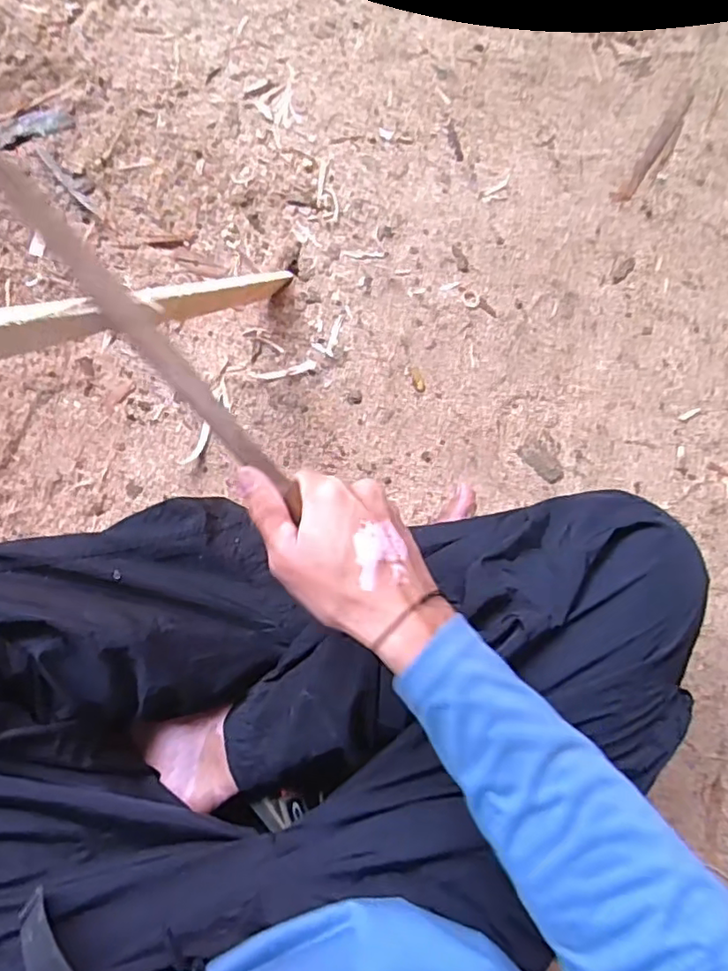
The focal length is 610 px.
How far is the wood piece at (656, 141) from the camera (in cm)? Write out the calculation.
Opposite edges: (694, 89), (620, 203)
True size ~ 16.0 cm
Apparent size = sqrt((694 - 620)**2 + (203 - 89)**2) = 136 px
Depth = focal length * true size / apparent size = 610 * 16.0 / 136 = 71.8 cm
